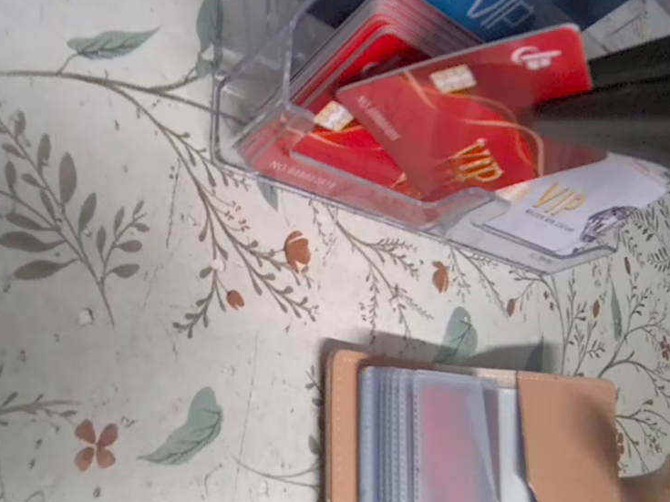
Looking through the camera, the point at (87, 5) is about 158mm away.
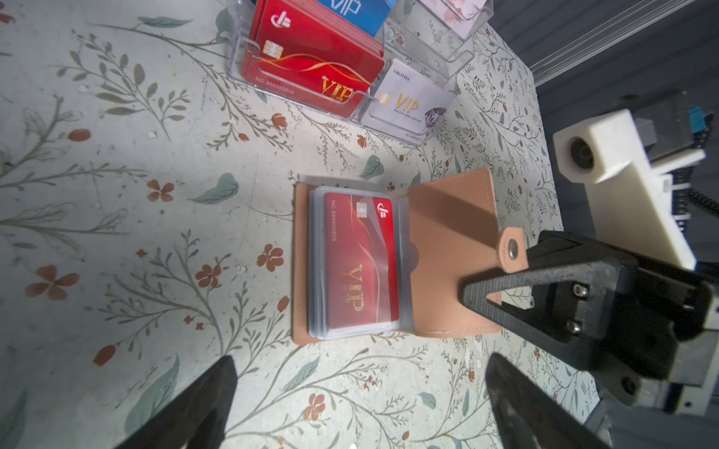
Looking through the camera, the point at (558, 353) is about 152mm away.
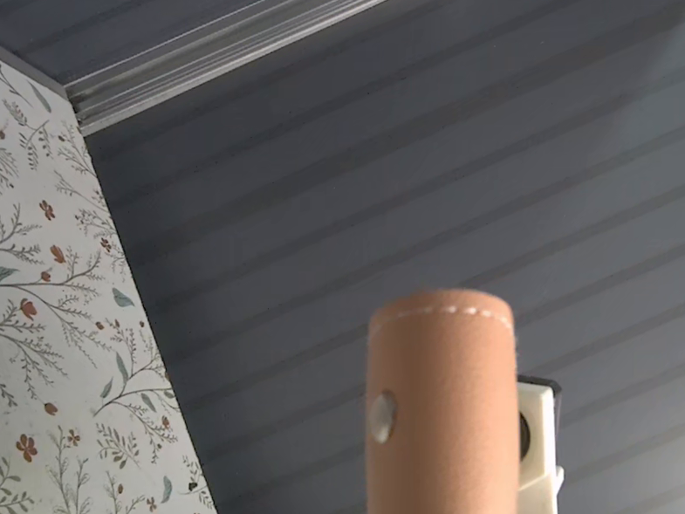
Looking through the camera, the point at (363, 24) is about 705mm away.
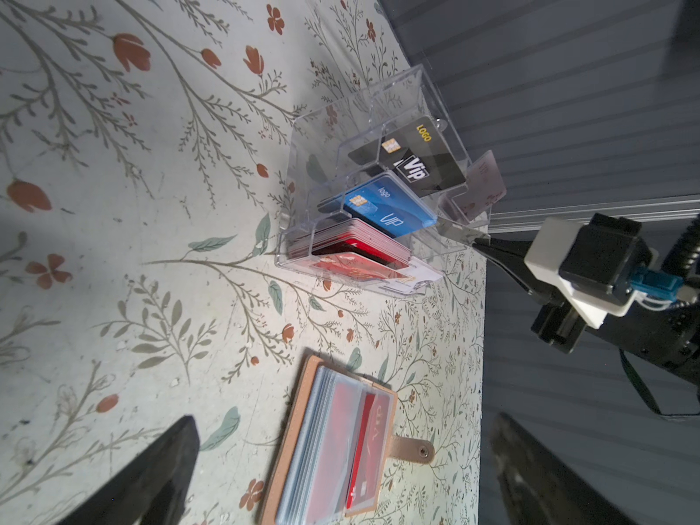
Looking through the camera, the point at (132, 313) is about 131mm away.
